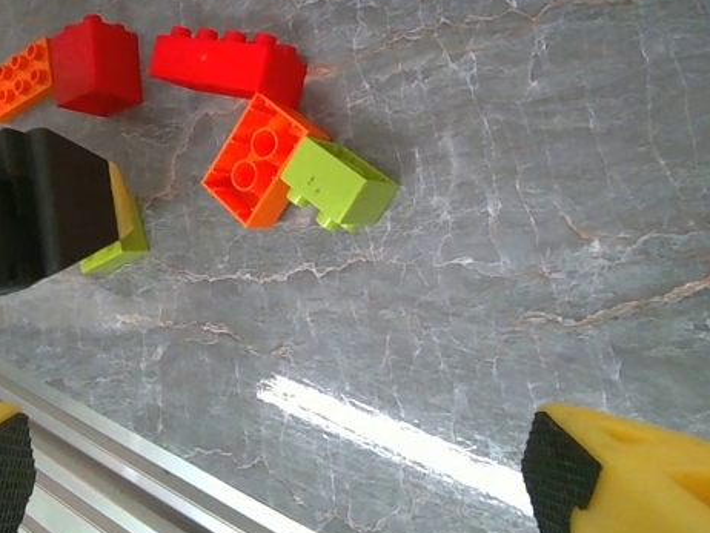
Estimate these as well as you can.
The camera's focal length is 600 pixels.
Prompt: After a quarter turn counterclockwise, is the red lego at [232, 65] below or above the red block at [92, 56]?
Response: above

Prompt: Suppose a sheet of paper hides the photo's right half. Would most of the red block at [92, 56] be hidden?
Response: no

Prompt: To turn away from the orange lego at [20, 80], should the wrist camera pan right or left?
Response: right

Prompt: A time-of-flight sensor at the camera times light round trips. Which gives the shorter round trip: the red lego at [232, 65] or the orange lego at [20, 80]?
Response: the red lego

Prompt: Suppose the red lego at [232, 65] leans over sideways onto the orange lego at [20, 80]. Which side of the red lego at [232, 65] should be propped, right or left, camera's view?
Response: left

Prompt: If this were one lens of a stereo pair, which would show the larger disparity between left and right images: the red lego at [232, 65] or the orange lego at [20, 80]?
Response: the red lego

